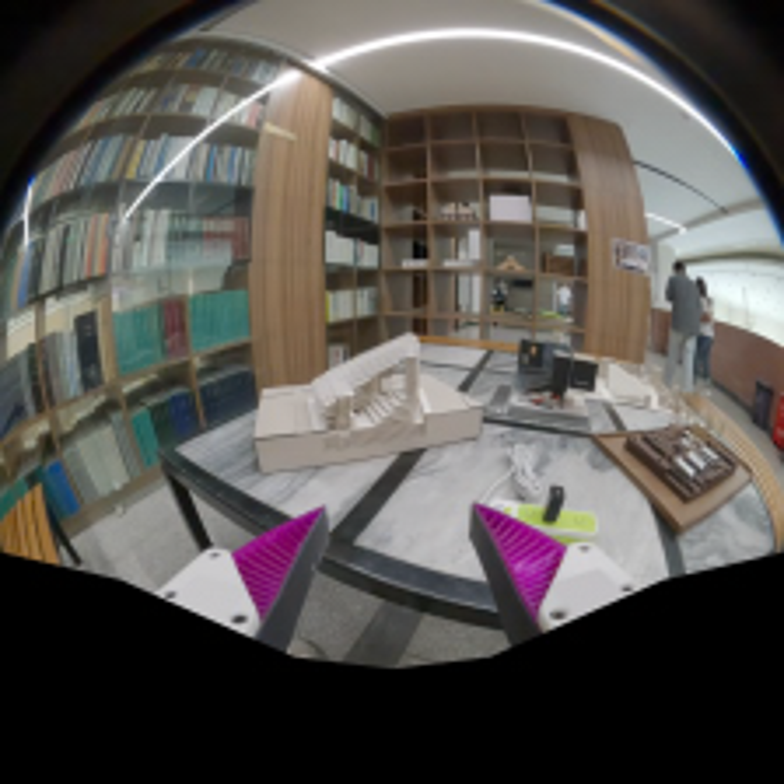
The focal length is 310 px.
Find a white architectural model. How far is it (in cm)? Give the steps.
Pixel: (372, 404)
Opposite edges: (355, 359), (374, 455)
Span in the image = √((374 - 355)² + (455 - 359)²) = 98 px
Physical span ≈ 22.6 cm
Depth = focal length × physical span / span in the image = 310 × 22.6 / 98 = 71.5 cm
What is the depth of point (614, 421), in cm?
83.7
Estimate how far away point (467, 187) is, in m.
2.809
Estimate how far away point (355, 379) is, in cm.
67.4
